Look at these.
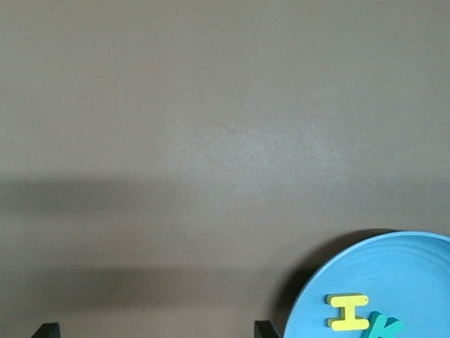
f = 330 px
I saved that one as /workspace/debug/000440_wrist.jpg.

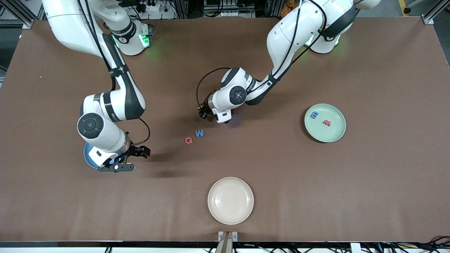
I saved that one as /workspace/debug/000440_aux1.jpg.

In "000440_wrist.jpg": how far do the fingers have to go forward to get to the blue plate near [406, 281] 11.1 centimeters
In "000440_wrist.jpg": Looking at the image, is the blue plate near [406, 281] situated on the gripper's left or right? Right
